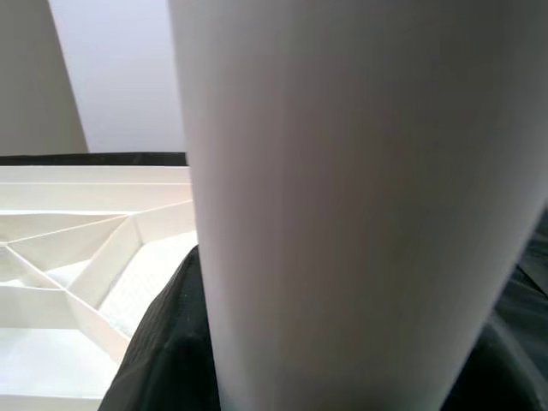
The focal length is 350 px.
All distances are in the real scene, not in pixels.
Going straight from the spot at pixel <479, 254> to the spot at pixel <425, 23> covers 1.3 inches.
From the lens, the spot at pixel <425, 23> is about 1.5 inches away.
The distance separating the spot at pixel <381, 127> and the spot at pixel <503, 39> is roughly 0.7 inches.
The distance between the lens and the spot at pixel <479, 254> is 2.0 inches.
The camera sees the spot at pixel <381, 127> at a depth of 1.7 inches.
